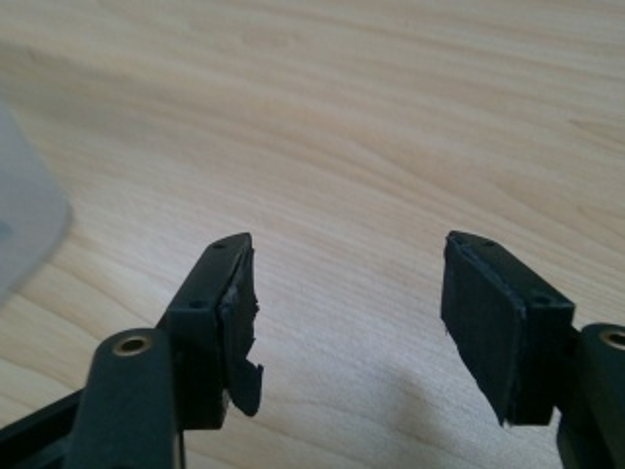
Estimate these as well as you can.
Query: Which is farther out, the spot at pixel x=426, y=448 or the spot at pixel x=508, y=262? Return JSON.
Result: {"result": "spot at pixel x=426, y=448"}
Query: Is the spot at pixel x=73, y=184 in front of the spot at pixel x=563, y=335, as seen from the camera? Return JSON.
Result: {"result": false}
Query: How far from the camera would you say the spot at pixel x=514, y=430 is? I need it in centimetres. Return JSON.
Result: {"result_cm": 11.3}
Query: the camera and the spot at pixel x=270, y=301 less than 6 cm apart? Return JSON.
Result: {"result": false}
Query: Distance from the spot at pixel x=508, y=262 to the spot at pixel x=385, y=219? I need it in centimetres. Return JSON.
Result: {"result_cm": 8.0}
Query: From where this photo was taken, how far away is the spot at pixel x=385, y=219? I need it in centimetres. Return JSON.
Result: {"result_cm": 16.0}
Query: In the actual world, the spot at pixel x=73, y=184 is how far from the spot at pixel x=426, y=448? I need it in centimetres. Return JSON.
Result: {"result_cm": 16.4}
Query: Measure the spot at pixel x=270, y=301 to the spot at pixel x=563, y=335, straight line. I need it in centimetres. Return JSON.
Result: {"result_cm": 9.0}
